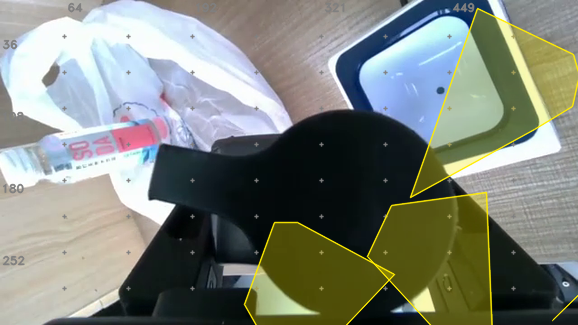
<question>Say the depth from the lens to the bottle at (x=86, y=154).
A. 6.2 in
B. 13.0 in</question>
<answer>B.</answer>
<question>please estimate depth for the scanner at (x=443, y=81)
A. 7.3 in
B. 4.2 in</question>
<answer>A.</answer>
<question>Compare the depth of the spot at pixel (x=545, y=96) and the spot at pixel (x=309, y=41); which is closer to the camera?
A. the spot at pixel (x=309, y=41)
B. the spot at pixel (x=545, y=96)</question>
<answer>B.</answer>
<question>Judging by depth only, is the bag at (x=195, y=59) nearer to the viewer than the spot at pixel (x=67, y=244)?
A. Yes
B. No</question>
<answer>A.</answer>
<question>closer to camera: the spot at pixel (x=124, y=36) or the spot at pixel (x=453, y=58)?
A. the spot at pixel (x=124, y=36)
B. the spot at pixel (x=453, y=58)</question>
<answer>B.</answer>
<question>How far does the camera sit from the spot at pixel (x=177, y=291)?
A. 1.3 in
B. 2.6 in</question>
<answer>B.</answer>
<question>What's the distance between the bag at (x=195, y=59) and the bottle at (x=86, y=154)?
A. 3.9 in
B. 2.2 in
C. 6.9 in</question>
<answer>C.</answer>
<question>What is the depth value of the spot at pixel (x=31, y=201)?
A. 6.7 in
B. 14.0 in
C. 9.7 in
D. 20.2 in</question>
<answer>D.</answer>
